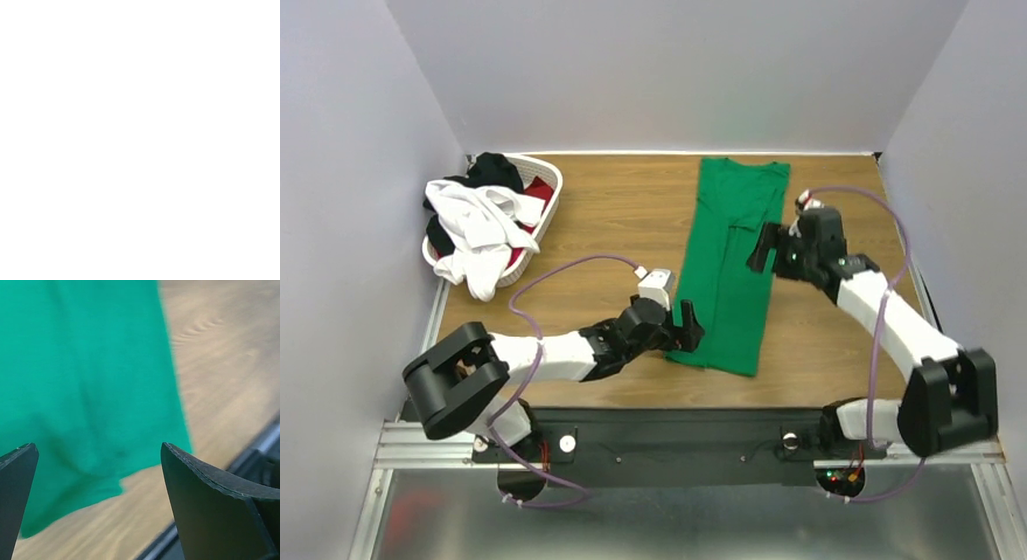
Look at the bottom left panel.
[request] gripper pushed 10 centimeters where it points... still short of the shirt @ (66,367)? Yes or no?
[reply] no
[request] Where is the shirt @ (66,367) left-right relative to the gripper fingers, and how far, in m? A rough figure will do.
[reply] left by 0.03
